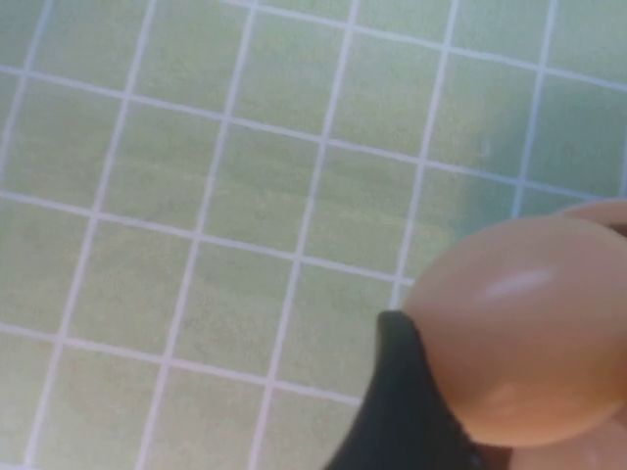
Does the photo show an egg?
Answer: yes
